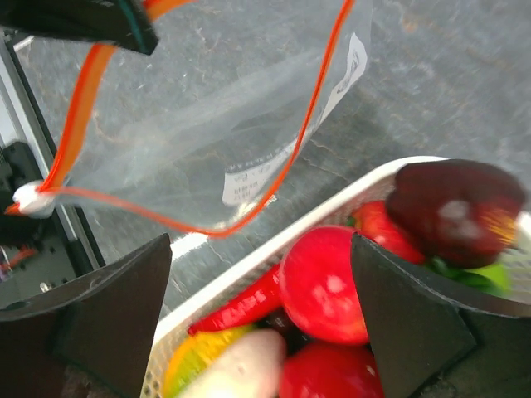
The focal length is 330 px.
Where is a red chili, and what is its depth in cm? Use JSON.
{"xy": [259, 300], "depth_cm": 25.9}
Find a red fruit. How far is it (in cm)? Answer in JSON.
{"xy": [316, 281], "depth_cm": 20.0}
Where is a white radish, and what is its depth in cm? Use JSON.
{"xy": [246, 372], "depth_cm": 23.4}
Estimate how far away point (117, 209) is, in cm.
37.7
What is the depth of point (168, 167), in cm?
37.8
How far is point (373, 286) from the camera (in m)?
0.12
